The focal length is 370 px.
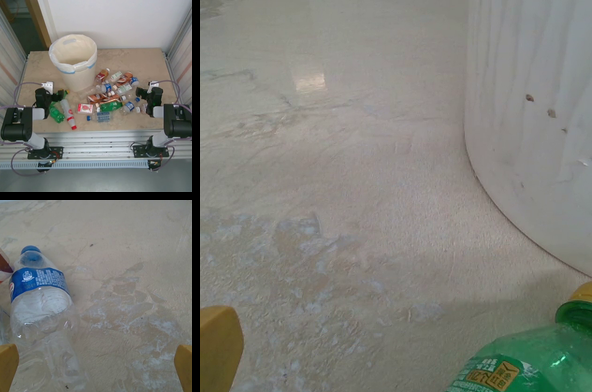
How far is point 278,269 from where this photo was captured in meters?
0.184

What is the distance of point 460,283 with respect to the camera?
17.4cm

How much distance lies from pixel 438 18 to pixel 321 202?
0.224 m

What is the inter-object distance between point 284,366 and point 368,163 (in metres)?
0.117

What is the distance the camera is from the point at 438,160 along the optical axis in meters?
0.223

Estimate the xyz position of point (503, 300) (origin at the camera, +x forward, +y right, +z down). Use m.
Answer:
(0.167, 0.050, 0.048)

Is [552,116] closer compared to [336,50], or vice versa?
[552,116]

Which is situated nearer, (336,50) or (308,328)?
(308,328)

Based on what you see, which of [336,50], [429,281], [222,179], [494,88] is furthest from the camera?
[336,50]

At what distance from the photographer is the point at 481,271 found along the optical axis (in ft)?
0.578

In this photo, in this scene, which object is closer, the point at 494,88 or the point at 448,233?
the point at 494,88

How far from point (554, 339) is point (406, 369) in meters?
0.062

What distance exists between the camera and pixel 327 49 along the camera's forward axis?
1.007 ft

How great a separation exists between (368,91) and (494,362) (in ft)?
0.686

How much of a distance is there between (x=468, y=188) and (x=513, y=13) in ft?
0.340

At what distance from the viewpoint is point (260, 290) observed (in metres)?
0.178

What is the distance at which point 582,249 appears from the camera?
161mm

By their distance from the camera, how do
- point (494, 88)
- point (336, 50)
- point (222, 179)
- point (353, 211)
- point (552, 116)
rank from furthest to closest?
point (336, 50) > point (222, 179) > point (353, 211) > point (494, 88) > point (552, 116)

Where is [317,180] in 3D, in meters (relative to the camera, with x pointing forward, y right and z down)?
(0.218, -0.046, -0.010)

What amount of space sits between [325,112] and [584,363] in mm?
212

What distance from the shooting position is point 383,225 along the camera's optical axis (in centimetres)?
19.6

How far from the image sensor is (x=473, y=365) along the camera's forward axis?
118 mm

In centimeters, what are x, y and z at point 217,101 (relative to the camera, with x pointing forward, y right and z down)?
(26.9, -13.0, -6.9)
